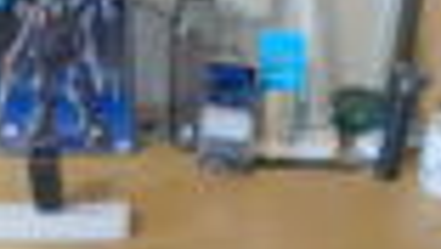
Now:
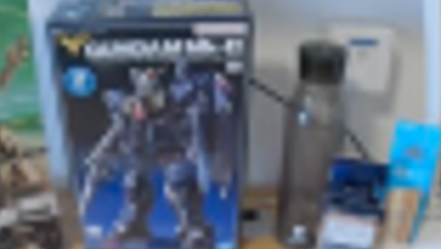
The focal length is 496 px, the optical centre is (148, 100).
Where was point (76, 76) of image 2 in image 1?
out of view
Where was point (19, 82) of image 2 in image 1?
out of view
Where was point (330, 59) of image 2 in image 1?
out of view
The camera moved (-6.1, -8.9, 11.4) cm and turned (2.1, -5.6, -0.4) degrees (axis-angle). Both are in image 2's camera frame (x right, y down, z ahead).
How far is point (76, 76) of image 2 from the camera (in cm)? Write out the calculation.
Match in image 1: out of view, so can't triangulate
Estimated depth ≈ 48.3 cm
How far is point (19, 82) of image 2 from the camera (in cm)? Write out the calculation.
Match in image 1: out of view, so can't triangulate
Estimated depth ≈ 52.2 cm
